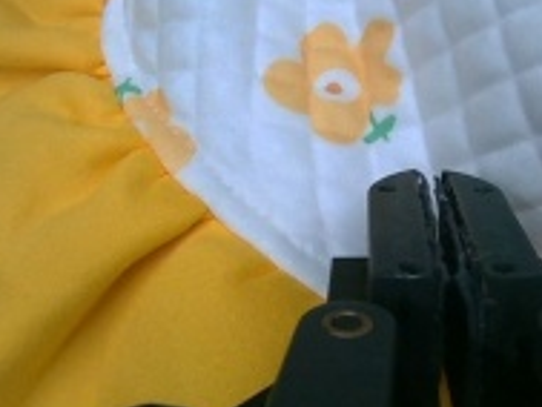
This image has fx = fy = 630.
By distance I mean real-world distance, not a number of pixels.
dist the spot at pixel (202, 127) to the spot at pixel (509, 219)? 5 centimetres.
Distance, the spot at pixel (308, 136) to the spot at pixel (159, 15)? 4 centimetres.
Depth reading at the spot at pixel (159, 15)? 12 centimetres.
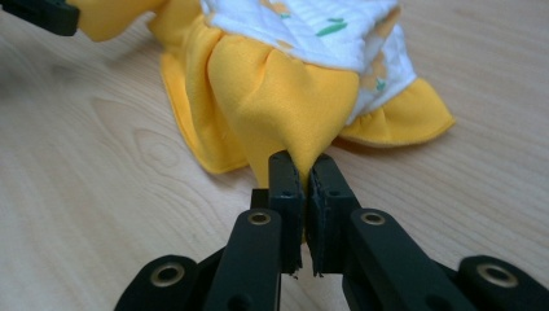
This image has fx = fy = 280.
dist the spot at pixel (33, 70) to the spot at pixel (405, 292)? 32 centimetres.
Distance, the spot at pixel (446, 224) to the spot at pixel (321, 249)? 9 centimetres.
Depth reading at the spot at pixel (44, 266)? 15 centimetres.
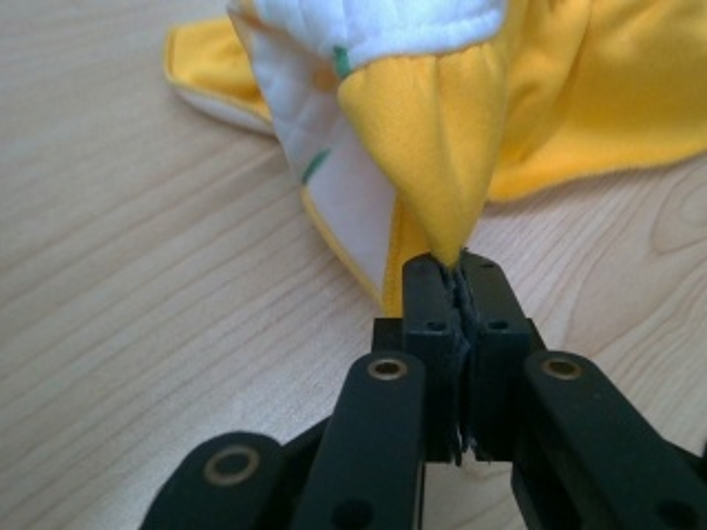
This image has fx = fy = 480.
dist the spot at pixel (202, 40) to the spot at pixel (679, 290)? 19 centimetres.
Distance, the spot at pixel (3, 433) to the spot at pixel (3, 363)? 2 centimetres.
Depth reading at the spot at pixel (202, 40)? 18 centimetres.
